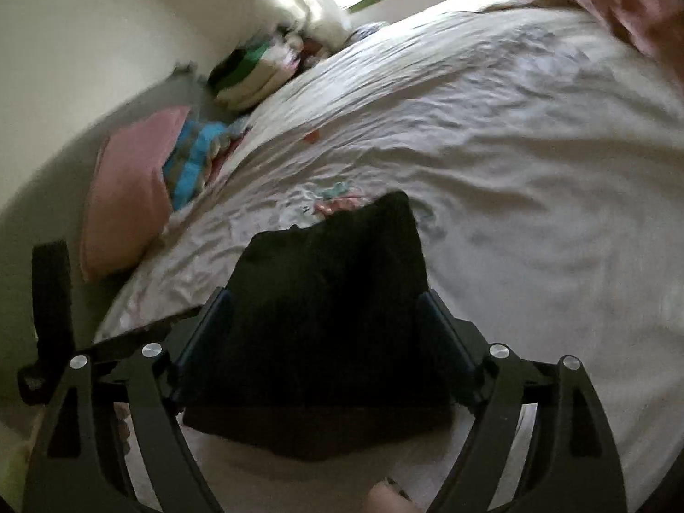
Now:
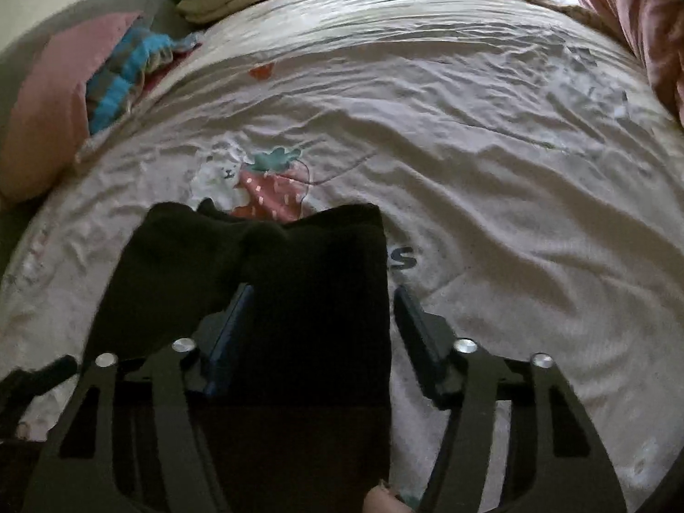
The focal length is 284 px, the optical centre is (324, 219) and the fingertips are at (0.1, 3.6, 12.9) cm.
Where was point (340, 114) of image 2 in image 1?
[374, 150]
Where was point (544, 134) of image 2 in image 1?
[512, 114]
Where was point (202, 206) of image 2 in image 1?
[291, 227]
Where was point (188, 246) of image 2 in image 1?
[286, 244]
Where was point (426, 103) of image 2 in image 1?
[429, 125]
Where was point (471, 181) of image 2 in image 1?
[462, 161]
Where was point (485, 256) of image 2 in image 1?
[480, 201]
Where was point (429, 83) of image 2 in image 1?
[430, 111]
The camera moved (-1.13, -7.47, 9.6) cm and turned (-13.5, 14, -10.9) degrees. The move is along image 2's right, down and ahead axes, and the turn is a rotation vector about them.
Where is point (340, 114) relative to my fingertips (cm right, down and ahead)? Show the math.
In image 1: (374, 150)
Lens distortion: too large to triangulate
Depth by eye: about 26.5 cm
Right of the camera: about 1.6 cm
Down from the camera: about -10.3 cm
Offset = (right, down, depth) - fingertips = (1.6, -10.3, 26.5) - (0.1, 3.6, 12.9) = (1.5, -13.9, 13.6) cm
Between the fingers? no
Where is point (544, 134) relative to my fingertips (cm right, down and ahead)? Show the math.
In image 1: (512, 114)
Lens distortion: noticeable, but triangulation still works here
With the camera's turn undone = (512, 114) rotated by (13.5, -14, 10.9) degrees = (459, 82)
Shift in x = 459 - 544 = -85 px
Pixels from centre = 459 - 324 = 135 px
Depth = (focal length * move right - pixels from centre * move ahead) / shift = (284 * (-1.13) - 135 * 9.6) / (-85) = (-320.92 - 1296) / (-85) = -1616.92 / (-85) = 19.0 cm
Right of the camera: about 19.9 cm
Down from the camera: about -7.8 cm
Offset = (right, down, depth) - fingertips = (19.9, -7.8, 19.0) - (0.1, 3.6, 12.9) = (19.8, -11.4, 6.1) cm
Between the fingers? no
